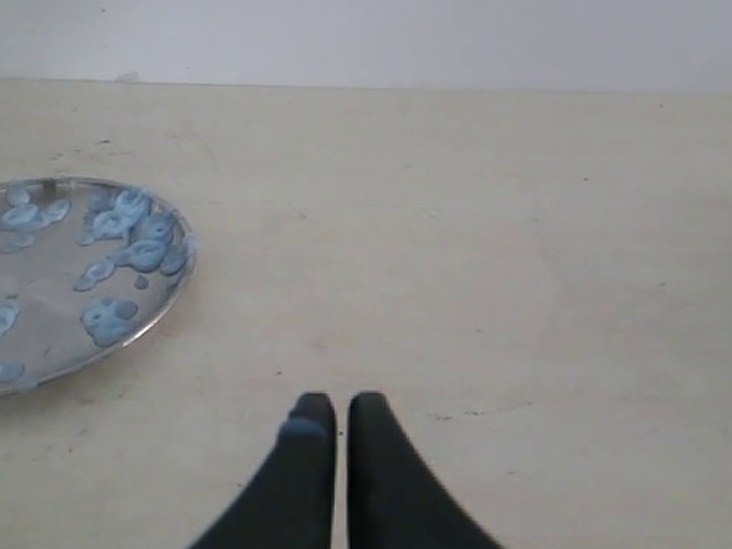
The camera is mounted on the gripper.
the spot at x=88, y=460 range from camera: 13.1 inches
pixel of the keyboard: Not in frame
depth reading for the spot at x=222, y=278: 17.5 inches
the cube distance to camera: Cube not found
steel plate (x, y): x=24, y=285
